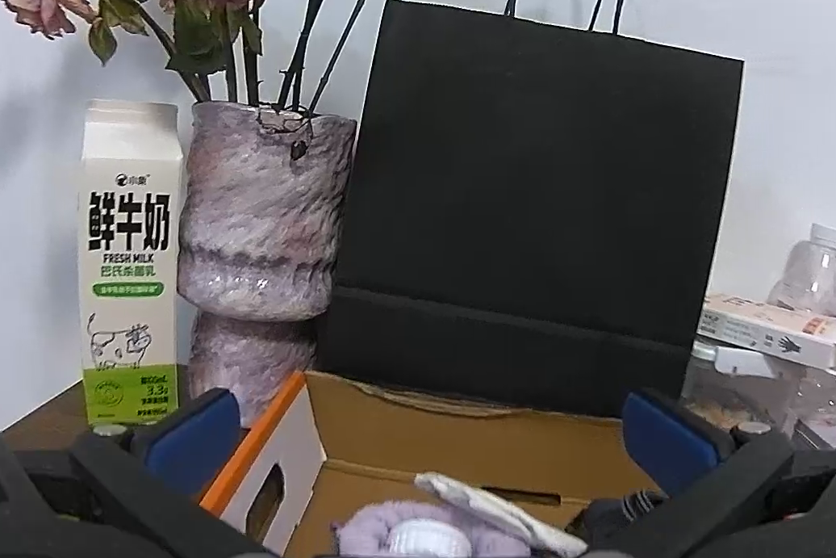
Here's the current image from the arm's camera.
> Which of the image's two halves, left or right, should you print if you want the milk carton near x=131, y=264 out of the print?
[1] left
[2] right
2
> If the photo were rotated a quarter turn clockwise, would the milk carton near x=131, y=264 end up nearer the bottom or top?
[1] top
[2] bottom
1
